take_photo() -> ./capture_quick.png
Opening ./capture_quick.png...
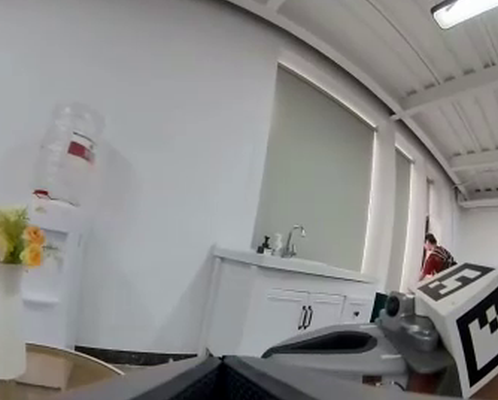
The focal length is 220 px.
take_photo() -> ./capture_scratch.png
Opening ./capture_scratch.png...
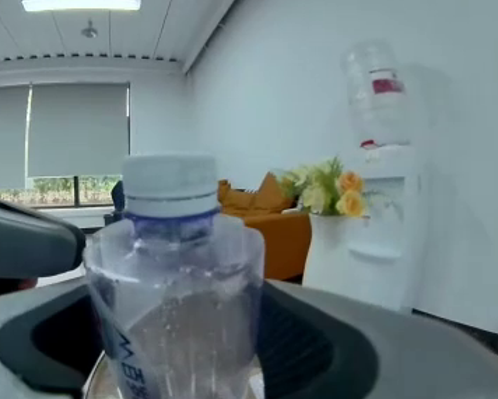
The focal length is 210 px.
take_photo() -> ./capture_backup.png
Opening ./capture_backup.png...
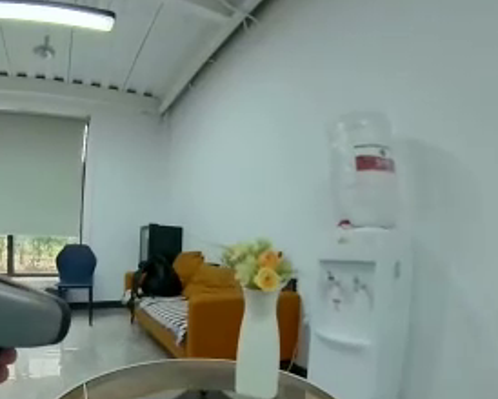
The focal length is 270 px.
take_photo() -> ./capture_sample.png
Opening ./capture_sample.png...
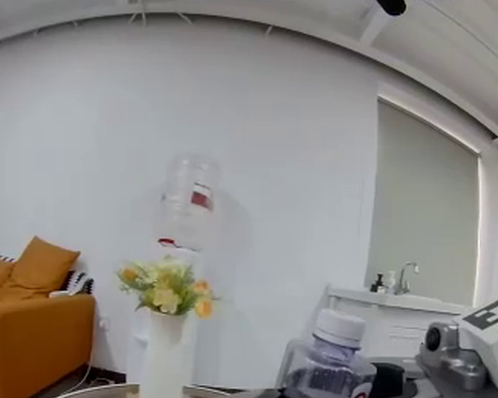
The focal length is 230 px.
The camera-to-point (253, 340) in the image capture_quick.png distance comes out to 0.87 meters.
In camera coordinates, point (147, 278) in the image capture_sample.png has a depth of 0.42 meters.
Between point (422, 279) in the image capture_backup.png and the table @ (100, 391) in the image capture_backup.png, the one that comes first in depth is the table @ (100, 391) in the image capture_backup.png.
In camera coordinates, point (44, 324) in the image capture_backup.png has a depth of 0.09 meters.
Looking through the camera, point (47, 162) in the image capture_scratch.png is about 2.29 meters away.
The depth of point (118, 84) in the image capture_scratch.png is 2.82 meters.
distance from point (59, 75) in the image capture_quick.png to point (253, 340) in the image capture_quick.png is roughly 1.86 meters
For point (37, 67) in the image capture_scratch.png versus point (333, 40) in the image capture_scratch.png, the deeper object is point (37, 67) in the image capture_scratch.png.
